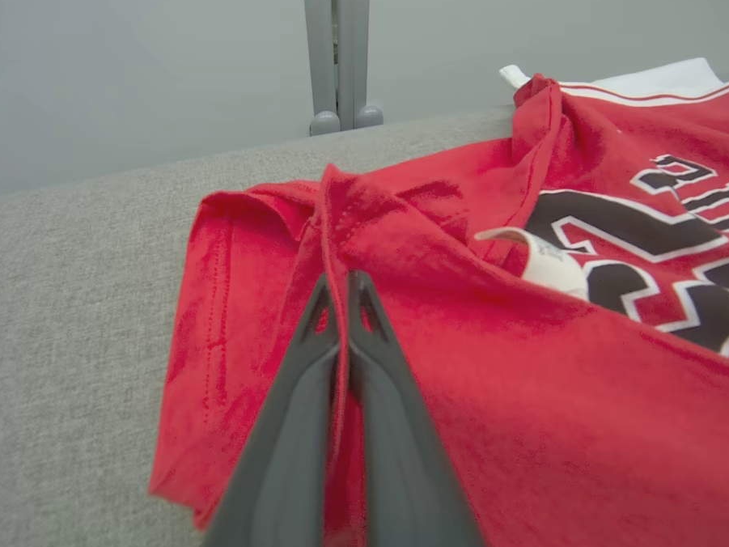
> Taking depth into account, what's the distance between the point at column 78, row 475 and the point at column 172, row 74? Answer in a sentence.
The distance separating the point at column 78, row 475 and the point at column 172, row 74 is roughly 45.8 cm.
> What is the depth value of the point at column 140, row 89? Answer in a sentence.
Measured from the camera, the point at column 140, row 89 is 42.9 cm away.
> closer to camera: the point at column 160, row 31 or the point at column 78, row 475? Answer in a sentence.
Depth-wise, of the point at column 160, row 31 and the point at column 78, row 475, the nearer is the point at column 78, row 475.
